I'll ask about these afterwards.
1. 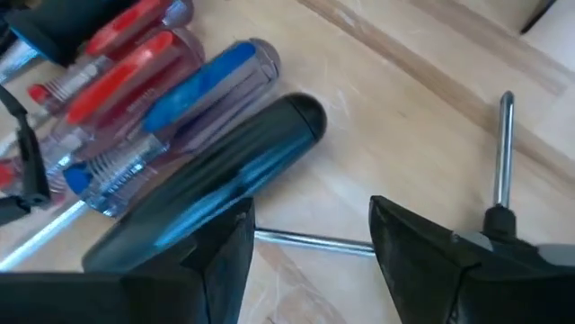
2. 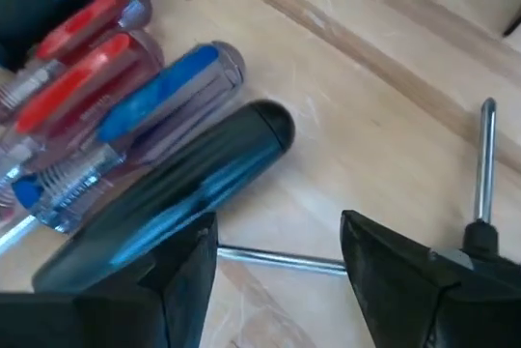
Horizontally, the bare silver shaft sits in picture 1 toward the right.
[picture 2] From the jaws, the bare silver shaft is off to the right as seen in the photo.
